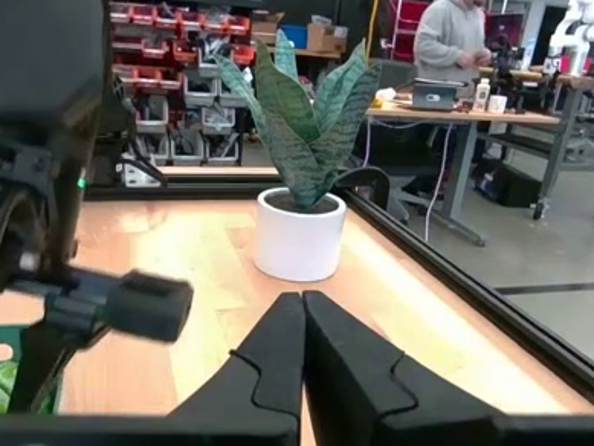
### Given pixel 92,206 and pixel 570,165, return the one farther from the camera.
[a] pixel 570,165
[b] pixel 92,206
[a]

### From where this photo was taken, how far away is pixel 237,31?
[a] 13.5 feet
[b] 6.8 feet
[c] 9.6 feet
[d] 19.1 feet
[b]

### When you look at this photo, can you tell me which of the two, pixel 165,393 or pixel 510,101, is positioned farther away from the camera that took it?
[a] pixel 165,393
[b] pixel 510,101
[b]

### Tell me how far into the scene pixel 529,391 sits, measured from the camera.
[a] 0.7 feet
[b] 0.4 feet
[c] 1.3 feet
[c]

